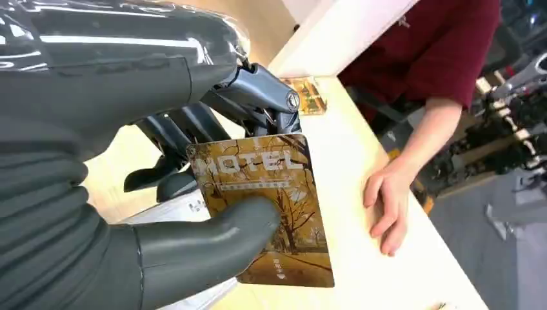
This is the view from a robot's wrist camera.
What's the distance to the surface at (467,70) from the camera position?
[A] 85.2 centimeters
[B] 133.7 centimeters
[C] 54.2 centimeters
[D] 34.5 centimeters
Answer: [C]
